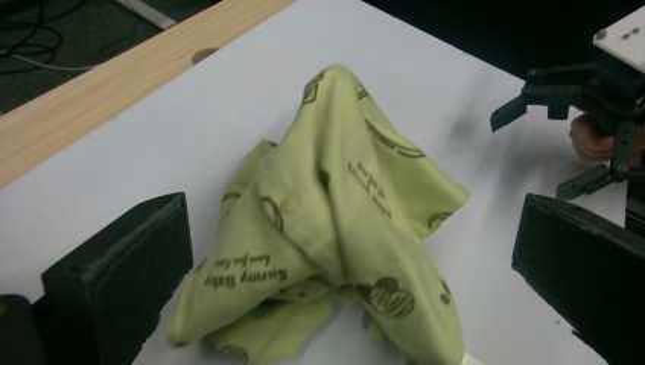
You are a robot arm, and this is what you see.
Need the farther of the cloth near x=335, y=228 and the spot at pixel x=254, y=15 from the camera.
The spot at pixel x=254, y=15.

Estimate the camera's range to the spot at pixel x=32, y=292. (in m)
About 0.230 m.

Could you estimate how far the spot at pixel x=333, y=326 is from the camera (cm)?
About 25.0 cm.

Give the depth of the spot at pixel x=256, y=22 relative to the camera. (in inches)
About 19.0 in.

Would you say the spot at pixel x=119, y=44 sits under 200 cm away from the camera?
Yes.

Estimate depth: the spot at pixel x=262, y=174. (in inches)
About 7.2 in.

